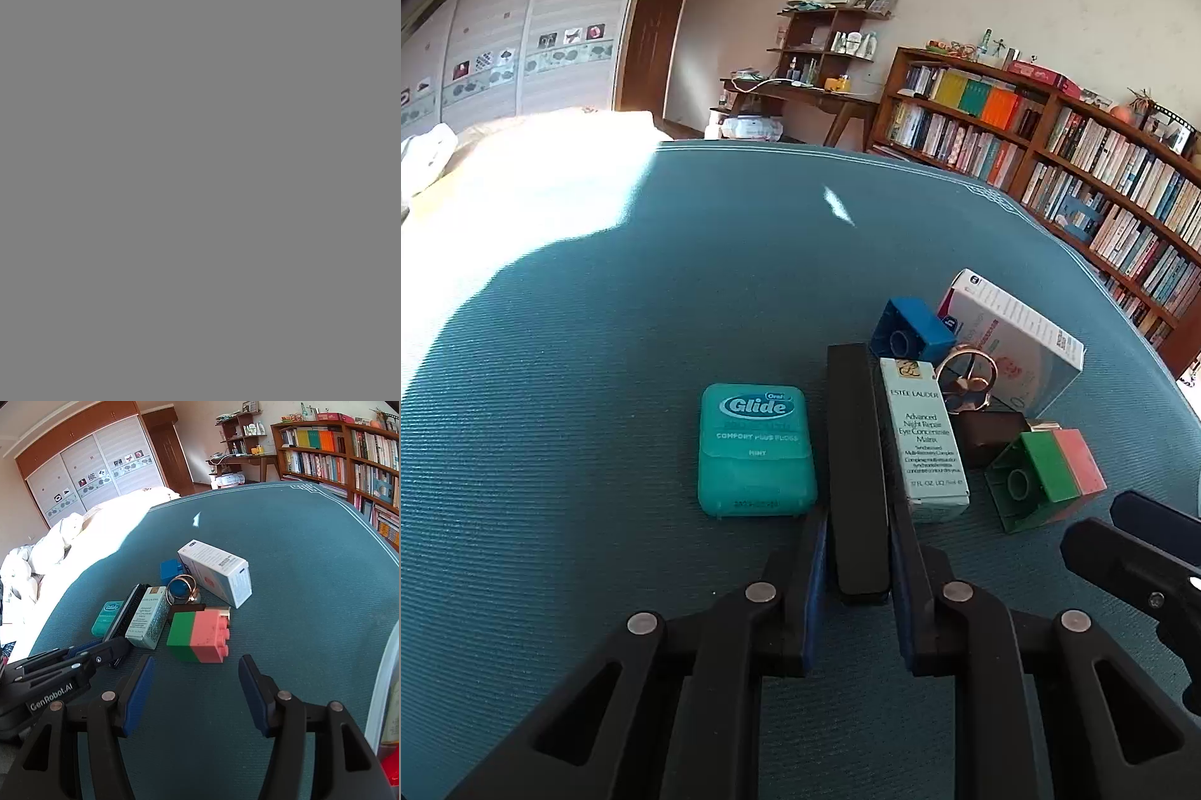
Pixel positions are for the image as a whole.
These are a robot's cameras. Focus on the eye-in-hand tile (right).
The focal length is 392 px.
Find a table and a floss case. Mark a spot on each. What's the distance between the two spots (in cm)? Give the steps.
Table: pixel (605, 348), depth: about 16.1 cm
Floss case: pixel (757, 451), depth: about 13.4 cm
Difference in the image plane: about 9.8 cm
Depth difference = 16.1 - 13.4 = 2.7 cm
Distance = sqrt(difference in the image plane^2 + depth difference^2) = sqrt(9.8^2 + 2.7^2) = 10.2 cm
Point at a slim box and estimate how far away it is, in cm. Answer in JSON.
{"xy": [926, 437], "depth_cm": 14.6}
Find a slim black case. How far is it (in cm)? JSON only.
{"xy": [856, 463], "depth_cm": 13.0}
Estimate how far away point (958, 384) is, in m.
0.178
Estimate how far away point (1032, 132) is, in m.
1.067
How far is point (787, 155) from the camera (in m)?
0.394
